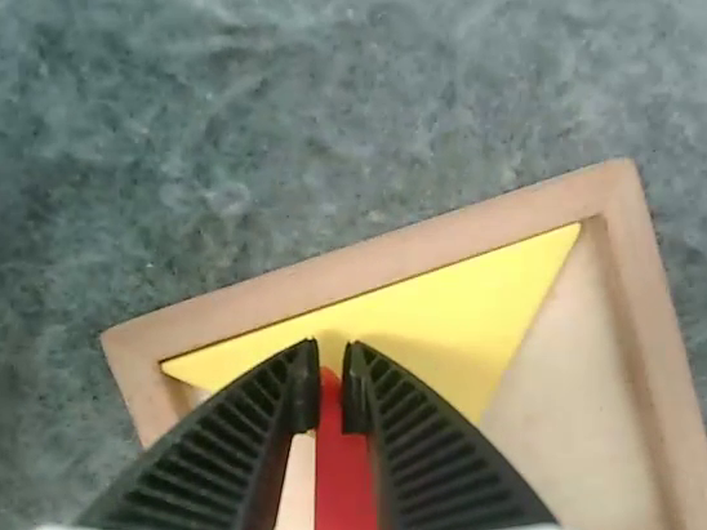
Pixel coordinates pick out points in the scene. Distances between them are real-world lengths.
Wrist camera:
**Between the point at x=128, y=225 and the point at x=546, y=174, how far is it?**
9.6 cm

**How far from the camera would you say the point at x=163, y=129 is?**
12.8 cm

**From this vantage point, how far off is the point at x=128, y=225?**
13.2 cm

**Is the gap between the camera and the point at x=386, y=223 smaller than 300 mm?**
yep

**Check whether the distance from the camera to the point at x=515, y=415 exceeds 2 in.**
yep

